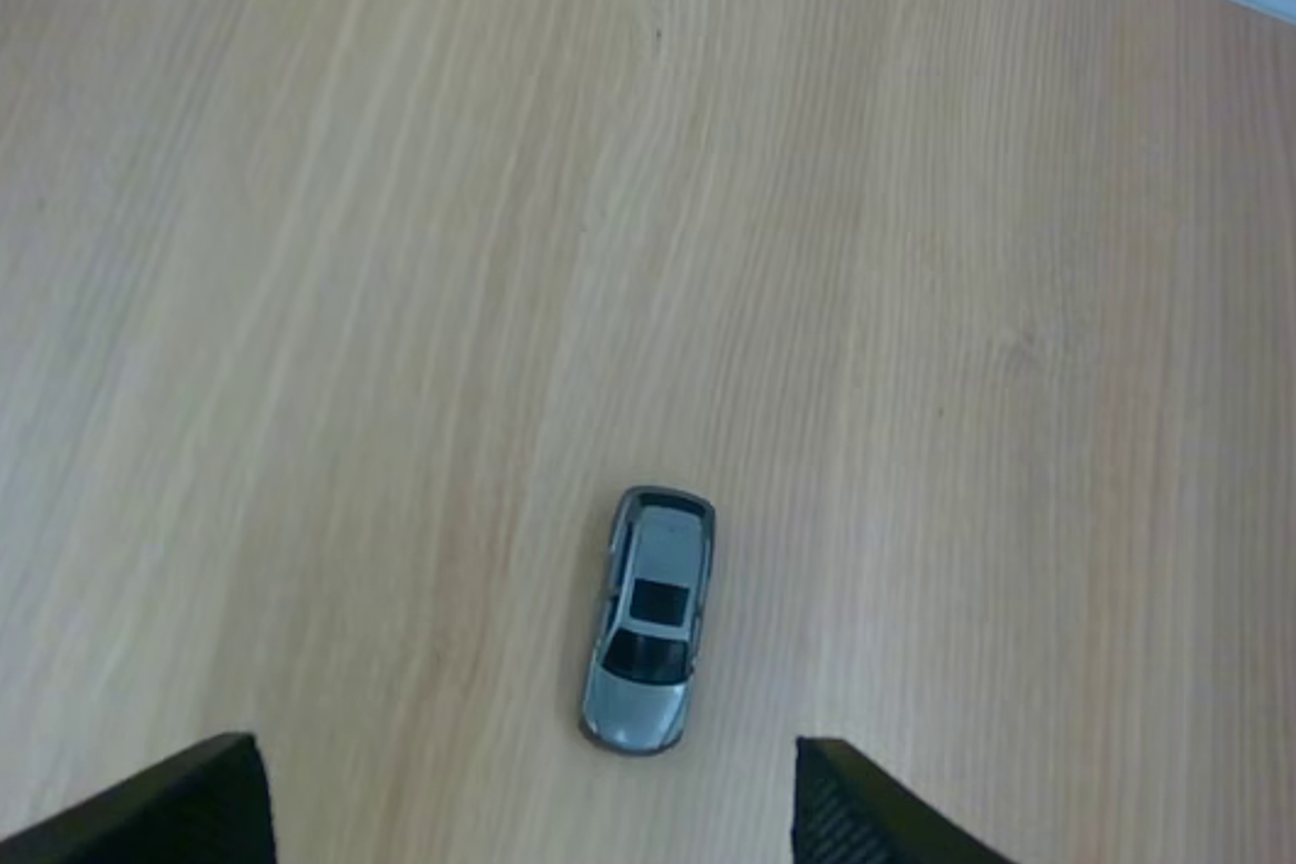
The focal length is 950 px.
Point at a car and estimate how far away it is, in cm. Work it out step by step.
Pixel: (662, 535)
Edges: (627, 753), (673, 489)
Span in pixels = √((673 - 627)² + (753 - 489)²) = 268 px
Actual span ≈ 6.7 cm
Distance from the camera = focal length · actual span / span in pixels = 950 · 6.7 / 268 = 23.8 cm
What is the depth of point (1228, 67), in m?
0.347
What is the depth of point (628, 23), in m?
0.291
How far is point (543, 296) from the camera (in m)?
0.265
